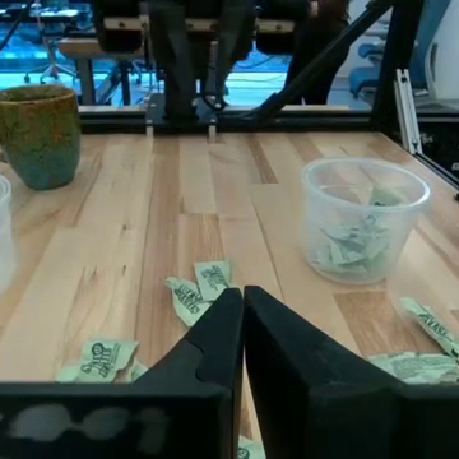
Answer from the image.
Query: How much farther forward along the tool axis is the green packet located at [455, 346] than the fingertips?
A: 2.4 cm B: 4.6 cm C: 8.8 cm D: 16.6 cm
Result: D
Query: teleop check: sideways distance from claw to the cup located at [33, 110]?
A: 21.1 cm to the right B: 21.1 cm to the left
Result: B
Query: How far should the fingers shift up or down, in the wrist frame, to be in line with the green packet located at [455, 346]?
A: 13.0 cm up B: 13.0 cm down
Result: B
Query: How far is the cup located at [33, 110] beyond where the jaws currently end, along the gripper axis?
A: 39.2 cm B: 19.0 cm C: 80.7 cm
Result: A
